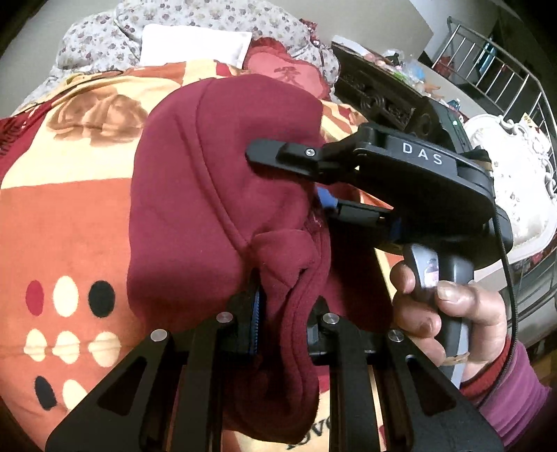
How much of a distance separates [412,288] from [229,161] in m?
0.138

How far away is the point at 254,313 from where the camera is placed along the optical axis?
0.088 meters

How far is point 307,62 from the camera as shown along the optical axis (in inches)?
29.28

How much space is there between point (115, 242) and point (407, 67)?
72.55 inches

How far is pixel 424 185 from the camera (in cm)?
7.6

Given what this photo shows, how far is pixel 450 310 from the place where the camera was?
80mm

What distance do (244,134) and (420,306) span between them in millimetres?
156

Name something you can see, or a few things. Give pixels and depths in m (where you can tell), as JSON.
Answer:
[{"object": "white pillow", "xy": [195, 43]}, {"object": "patterned blanket", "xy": [69, 215]}, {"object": "maroon garment", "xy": [209, 194], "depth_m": 0.137}]

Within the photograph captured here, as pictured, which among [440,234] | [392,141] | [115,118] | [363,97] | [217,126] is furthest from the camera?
[363,97]

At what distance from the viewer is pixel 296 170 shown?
0.381 feet

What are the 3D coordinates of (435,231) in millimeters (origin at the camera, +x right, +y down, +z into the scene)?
(92, 2, 98)

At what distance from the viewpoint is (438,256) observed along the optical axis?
9.7cm

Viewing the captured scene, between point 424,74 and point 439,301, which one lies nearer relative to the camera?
point 439,301

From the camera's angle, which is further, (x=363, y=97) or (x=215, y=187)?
(x=363, y=97)

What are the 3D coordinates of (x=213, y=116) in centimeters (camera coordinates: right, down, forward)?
(-4.5, -8.1, 13.7)

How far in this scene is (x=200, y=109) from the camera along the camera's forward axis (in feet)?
0.454

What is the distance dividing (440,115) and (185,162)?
0.185 metres

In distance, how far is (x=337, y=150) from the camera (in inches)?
3.70
